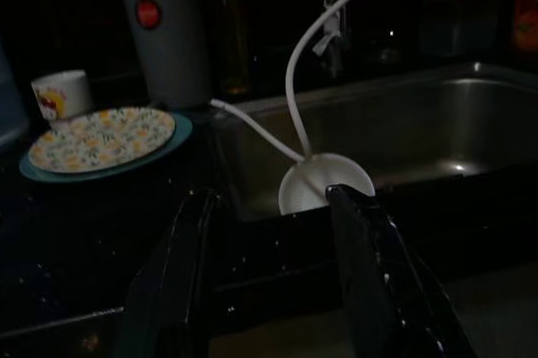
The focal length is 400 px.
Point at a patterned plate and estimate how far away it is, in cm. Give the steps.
Location: (104, 139)
Edges: (29, 158), (173, 122)
Apparent size = √((173 - 29)² + (158 - 122)²) = 148 px
True size ≈ 18.1 cm
Depth = focal length × true size / apparent size = 400 × 18.1 / 148 = 48.9 cm
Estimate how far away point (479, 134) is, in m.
0.71
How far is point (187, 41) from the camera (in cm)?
61.6
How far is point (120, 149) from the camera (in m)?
0.49
